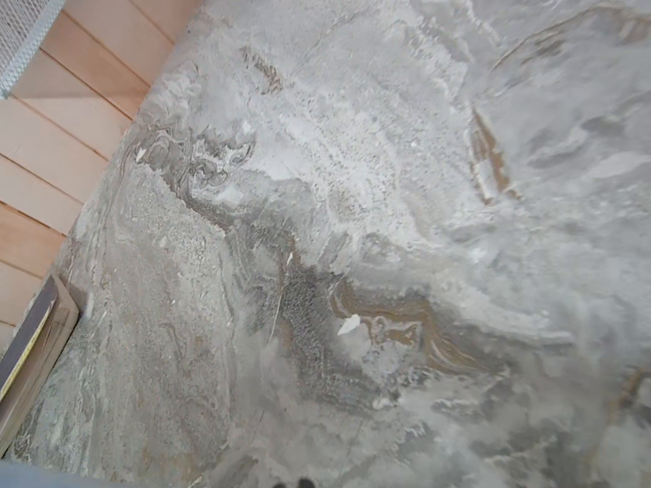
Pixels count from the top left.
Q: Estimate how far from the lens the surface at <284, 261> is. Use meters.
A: 0.249 meters
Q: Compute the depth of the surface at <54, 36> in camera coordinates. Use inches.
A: 20.8 inches
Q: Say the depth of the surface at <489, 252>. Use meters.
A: 0.175 meters
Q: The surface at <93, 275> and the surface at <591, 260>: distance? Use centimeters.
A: 43.9 centimeters
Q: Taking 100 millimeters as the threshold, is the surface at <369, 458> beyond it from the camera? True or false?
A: true
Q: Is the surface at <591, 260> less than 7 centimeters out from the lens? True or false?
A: false
